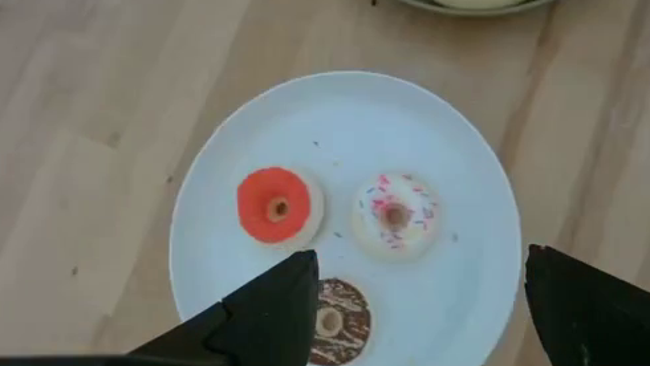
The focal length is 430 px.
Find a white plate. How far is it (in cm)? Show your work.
Pixel: (216, 192)
Endpoints: (216, 128), (486, 357)
Size in pixels = √((486 − 216)² + (357 − 128)²) = 354 px
True size ≈ 20.3 cm
Depth = focal length × true size / size in pixels = 430 × 20.3 / 354 = 24.7 cm
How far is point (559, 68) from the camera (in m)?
0.272
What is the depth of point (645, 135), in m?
0.259
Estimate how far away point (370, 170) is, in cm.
26.2
